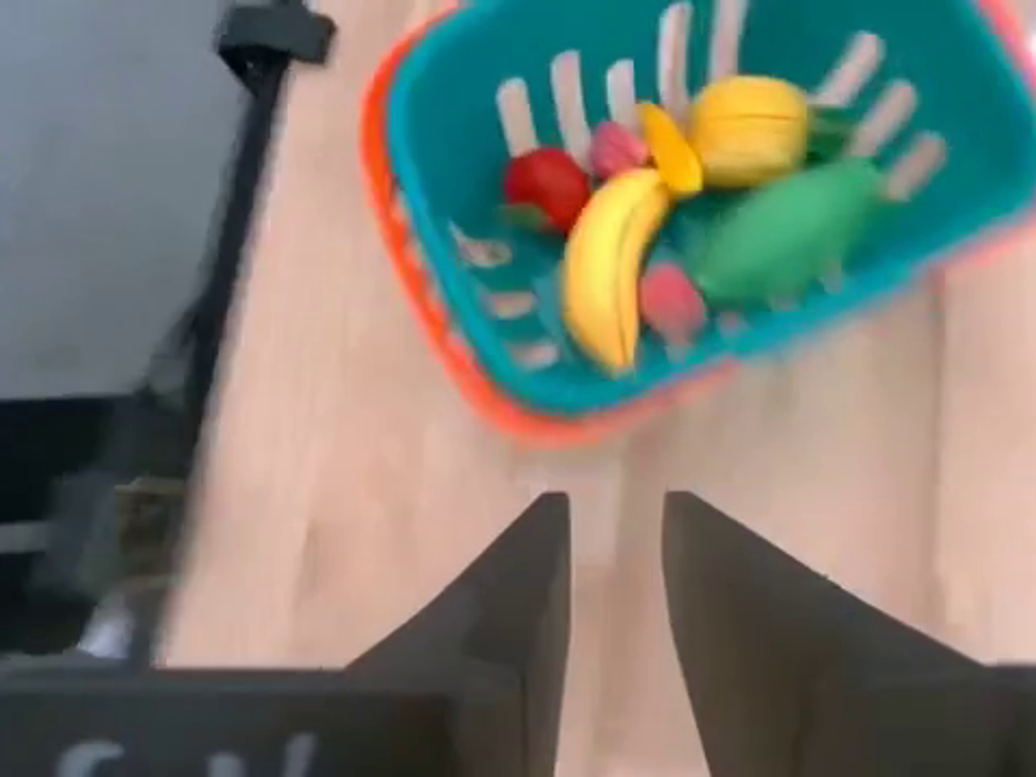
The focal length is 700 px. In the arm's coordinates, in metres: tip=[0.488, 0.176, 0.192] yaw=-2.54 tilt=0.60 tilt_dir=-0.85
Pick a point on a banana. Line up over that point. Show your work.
Banana: at (611, 256)
Spot straight below the gripper: (619, 544)
Offset right in the image ≈ -0.002 m
Offset up in the image ≈ 0.119 m
Image right, in the arm's axes = (cos(yaw), sin(yaw)) = (cos(-2.54), sin(-2.54)) = (-0.824, -0.566)
Image up, in the arm's axes = (-sin(yaw), cos(yaw)) = (0.566, -0.824)
Move = offset right × image right + offset up × image up = -0.002 × (-0.824, -0.566) + 0.119 × (0.566, -0.824) = (0.069, -0.097) m
New position = tip + move = (0.488, 0.176) + (0.069, -0.097) = (0.557, 0.079) m
Distance to move = √(0.069² + (-0.097)²) = 0.119 m
Already lined up (within 0.02 m)? 0.119 ≥ 0.02, so no
